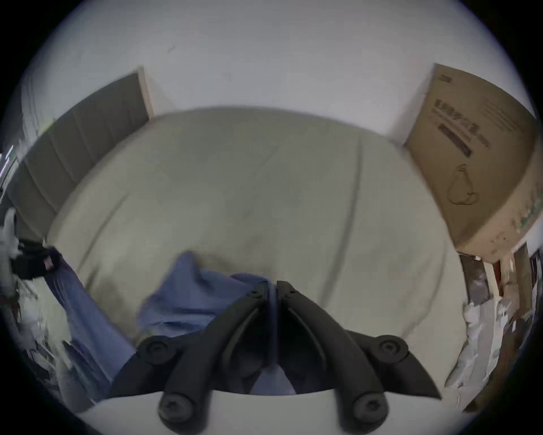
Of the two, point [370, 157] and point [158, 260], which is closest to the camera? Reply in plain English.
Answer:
Closer: point [158, 260]
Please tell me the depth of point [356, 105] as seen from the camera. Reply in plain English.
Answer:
I'd estimate 53.3 centimetres.
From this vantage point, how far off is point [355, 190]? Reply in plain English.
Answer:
About 33.4 centimetres from the camera.
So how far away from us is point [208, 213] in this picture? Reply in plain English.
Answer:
28.5 centimetres.
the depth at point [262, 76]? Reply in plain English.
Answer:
About 53.2 centimetres.
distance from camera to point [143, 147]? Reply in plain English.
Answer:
Point [143, 147] sits about 46.6 centimetres away.
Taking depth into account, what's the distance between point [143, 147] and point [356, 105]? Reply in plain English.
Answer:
Around 91.4 centimetres.
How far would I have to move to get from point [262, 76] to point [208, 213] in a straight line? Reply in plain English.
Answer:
That's roughly 66.7 centimetres.
